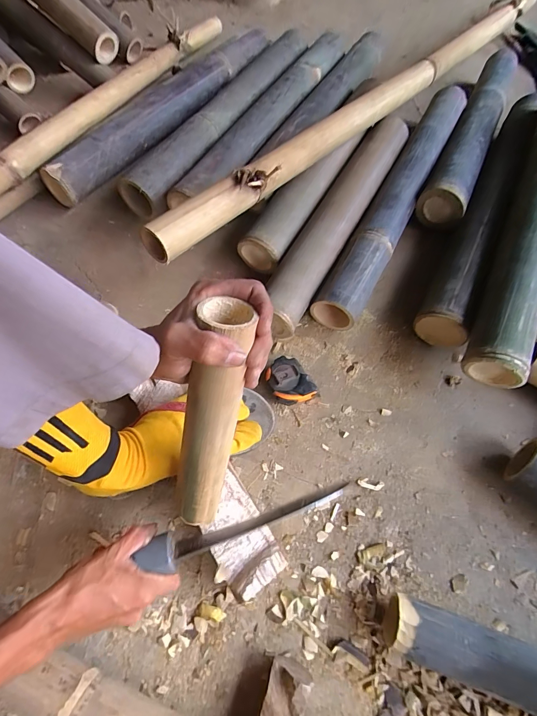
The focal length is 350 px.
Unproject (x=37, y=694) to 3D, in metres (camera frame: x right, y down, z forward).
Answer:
(-0.213, 0.311, 0.327)

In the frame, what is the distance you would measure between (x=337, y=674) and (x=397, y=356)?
399 millimetres

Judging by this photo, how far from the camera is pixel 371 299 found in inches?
22.65

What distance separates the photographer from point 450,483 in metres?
0.469

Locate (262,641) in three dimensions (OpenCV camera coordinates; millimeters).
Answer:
(-7, 324, 405)

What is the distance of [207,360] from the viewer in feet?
0.784

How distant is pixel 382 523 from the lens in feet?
1.488

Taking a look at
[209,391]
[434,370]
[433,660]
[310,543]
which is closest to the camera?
[209,391]

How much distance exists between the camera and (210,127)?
0.661 meters

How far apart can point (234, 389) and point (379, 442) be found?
0.291 metres

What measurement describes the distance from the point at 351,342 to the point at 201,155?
1.360ft

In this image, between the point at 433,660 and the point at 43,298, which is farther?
the point at 433,660

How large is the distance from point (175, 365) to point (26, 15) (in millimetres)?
970

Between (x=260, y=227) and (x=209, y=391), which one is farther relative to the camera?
(x=260, y=227)

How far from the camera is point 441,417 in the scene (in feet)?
1.649

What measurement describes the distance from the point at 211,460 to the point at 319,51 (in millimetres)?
823

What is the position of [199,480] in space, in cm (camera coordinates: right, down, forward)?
(-6.5, 11.6, 33.4)

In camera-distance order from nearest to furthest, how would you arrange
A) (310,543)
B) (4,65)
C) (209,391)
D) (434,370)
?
1. (209,391)
2. (310,543)
3. (434,370)
4. (4,65)

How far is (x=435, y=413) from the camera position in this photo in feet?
1.656

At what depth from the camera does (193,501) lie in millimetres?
352

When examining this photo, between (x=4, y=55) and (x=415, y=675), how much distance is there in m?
1.189

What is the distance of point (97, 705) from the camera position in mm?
327
